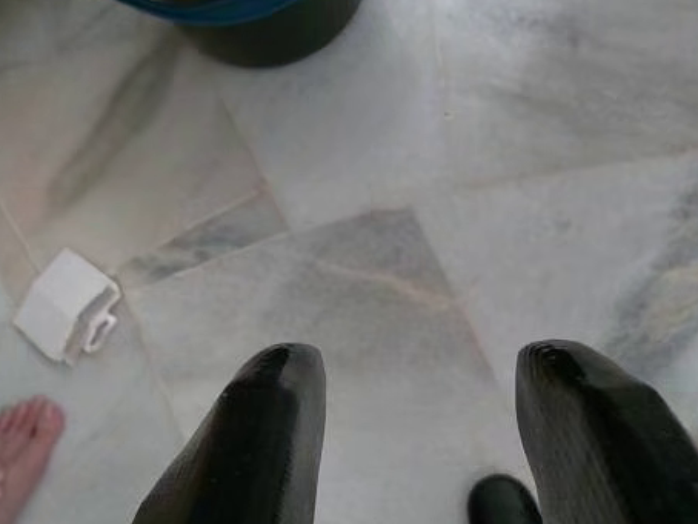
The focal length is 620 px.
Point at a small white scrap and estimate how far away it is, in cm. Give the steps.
Location: (65, 305)
Opposite edges: (39, 351), (99, 271)
Size in the image = sqrt((99 - 39)^2 + (351 - 271)^2) = 100 px
Actual size: about 11.0 cm
Depth = focal length * actual size / size in the image = 620 * 11.0 / 100 = 68.2 cm
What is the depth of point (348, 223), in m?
0.664
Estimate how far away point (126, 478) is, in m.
0.675
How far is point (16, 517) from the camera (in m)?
0.671
